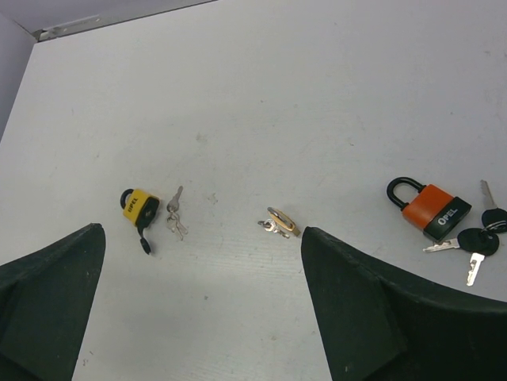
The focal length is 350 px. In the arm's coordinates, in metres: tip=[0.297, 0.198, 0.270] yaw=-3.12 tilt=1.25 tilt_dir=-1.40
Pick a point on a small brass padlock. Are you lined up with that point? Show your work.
Small brass padlock: at (281, 223)
Going straight down, the gripper lands at: (309, 282)
Gap right in the picture: about -0.024 m
Gap up in the picture: about 0.069 m
Picture right, in the arm's axes = (cos(yaw), sin(yaw)) = (cos(-3.12), sin(-3.12)) = (-1.000, -0.022)
Picture up, in the arm's axes = (-sin(yaw), cos(yaw)) = (0.022, -1.000)
Move = gap right * picture right + gap up * picture up = -0.024 * (-1.000, -0.022) + 0.069 * (0.022, -1.000) = (0.026, -0.068) m
Target = tip + move = (0.297, 0.198) + (0.026, -0.068) = (0.323, 0.130) m
Distance to move = sqrt(0.026^2 + (-0.068)^2) = 0.073 m
Lined up (within 0.02 m)? 0.073 >= 0.02, so no
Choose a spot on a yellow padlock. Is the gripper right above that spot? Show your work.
Yellow padlock: at (139, 208)
Going straight down, the gripper lands at: (309, 282)
Gap right in the picture: about -0.213 m
Gap up in the picture: about 0.107 m
Picture right, in the arm's axes = (cos(yaw), sin(yaw)) = (cos(-3.12), sin(-3.12)) = (-1.000, -0.022)
Picture up, in the arm's axes = (-sin(yaw), cos(yaw)) = (0.022, -1.000)
Move = gap right * picture right + gap up * picture up = -0.213 * (-1.000, -0.022) + 0.107 * (0.022, -1.000) = (0.215, -0.102) m
Target = tip + move = (0.297, 0.198) + (0.215, -0.102) = (0.512, 0.096) m
Distance to move = sqrt(0.215^2 + (-0.102)^2) = 0.238 m
Lined up (within 0.02 m)? 0.238 >= 0.02, so no
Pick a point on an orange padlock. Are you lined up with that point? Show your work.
Orange padlock: at (433, 208)
Going straight down, the gripper lands at: (309, 282)
Gap right in the picture: about 0.130 m
Gap up in the picture: about 0.063 m
Picture right, in the arm's axes = (cos(yaw), sin(yaw)) = (cos(-3.12), sin(-3.12)) = (-1.000, -0.022)
Picture up, in the arm's axes = (-sin(yaw), cos(yaw)) = (0.022, -1.000)
Move = gap right * picture right + gap up * picture up = 0.130 * (-1.000, -0.022) + 0.063 * (0.022, -1.000) = (-0.129, -0.066) m
Target = tip + move = (0.297, 0.198) + (-0.129, -0.066) = (0.168, 0.132) m
Distance to move = sqrt((-0.129)^2 + (-0.066)^2) = 0.145 m
Lined up (within 0.02 m)? 0.145 >= 0.02, so no
